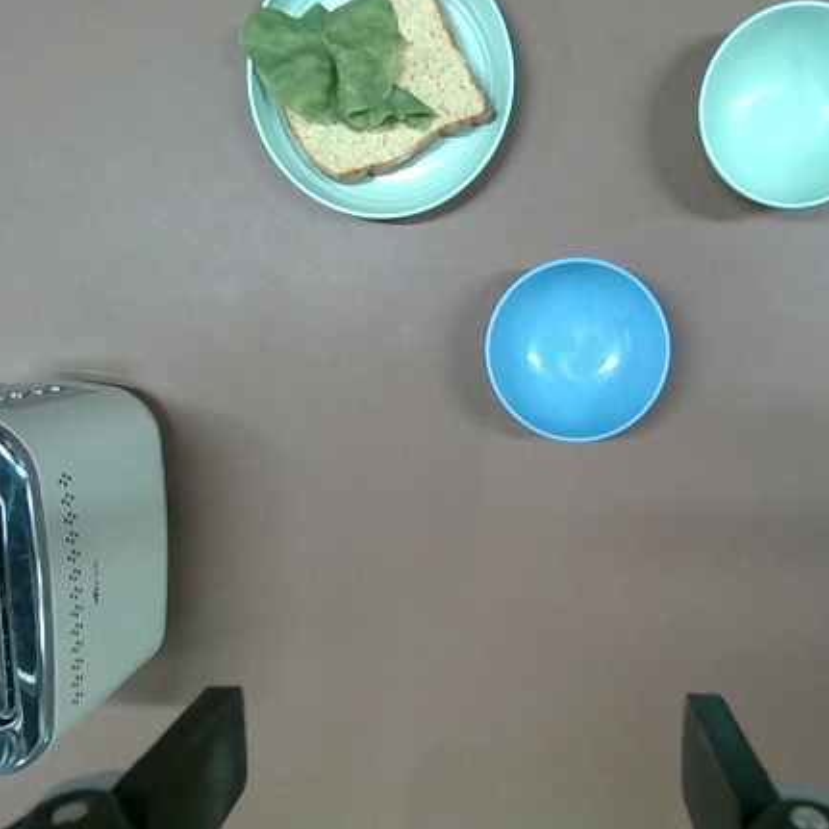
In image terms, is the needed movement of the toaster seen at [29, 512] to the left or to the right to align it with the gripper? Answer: right
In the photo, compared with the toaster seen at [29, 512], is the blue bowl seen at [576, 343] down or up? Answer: up
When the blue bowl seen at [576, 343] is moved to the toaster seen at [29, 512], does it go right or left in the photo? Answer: left
